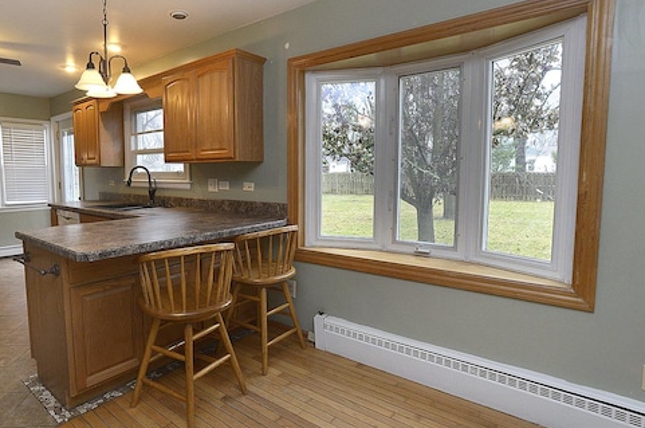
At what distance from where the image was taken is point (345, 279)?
272cm

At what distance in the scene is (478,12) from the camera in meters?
2.17

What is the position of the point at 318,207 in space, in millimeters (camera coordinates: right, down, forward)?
(-47, -50, 3014)

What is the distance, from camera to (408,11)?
7.87 ft

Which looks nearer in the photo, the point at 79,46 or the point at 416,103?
the point at 416,103

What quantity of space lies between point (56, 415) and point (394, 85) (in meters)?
2.90

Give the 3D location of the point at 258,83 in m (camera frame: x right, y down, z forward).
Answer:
(-0.52, -1.03, 2.99)

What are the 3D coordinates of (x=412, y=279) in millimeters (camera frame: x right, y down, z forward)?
(550, 416, 2432)

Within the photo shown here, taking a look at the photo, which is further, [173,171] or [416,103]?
[173,171]

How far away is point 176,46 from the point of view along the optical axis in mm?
3615

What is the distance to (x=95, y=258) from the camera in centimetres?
161

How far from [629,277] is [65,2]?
3767 millimetres

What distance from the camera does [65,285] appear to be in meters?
1.77

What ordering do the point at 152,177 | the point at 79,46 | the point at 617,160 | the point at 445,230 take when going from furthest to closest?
the point at 152,177 > the point at 79,46 > the point at 445,230 > the point at 617,160

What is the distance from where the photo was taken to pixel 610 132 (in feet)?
6.07

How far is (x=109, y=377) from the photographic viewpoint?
199 centimetres

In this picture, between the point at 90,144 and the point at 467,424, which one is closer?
the point at 467,424

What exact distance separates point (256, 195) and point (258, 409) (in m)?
1.71

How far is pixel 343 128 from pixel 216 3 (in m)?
1.30

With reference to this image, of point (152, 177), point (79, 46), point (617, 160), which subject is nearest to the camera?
point (617, 160)

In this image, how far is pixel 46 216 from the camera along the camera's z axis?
19.2 ft

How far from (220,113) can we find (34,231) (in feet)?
4.97

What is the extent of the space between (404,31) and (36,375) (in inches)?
124
